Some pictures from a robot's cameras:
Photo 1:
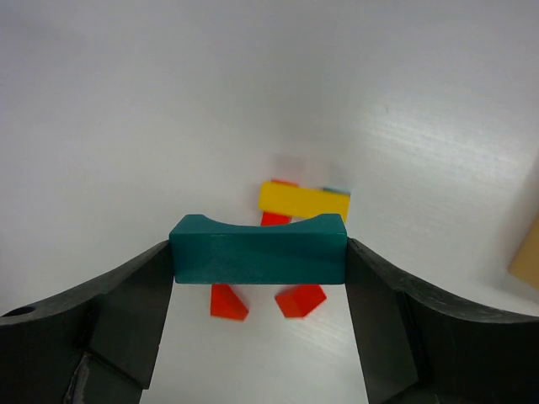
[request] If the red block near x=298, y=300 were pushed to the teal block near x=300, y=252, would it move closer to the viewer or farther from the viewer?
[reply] closer
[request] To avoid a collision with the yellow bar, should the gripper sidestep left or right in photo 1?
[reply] left
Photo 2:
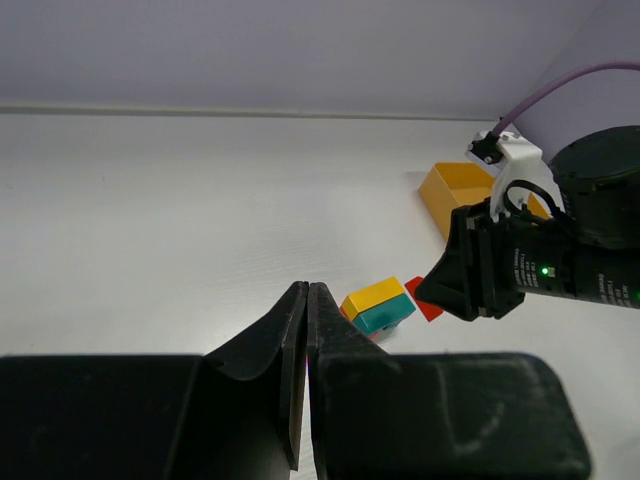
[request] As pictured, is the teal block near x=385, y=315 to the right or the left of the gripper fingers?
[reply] right
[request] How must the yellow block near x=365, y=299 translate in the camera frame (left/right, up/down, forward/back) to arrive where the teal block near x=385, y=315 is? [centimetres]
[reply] 2.3 centimetres to the right, 1.8 centimetres down and 0.4 centimetres back
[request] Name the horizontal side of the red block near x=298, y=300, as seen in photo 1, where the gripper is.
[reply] left
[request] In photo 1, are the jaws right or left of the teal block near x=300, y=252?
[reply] left
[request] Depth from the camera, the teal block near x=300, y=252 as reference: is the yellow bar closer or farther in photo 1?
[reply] farther
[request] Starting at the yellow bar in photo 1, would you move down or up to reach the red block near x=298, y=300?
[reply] down
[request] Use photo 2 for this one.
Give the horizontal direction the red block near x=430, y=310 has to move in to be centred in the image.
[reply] left
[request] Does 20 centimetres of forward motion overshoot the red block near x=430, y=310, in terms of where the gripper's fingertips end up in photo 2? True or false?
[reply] true
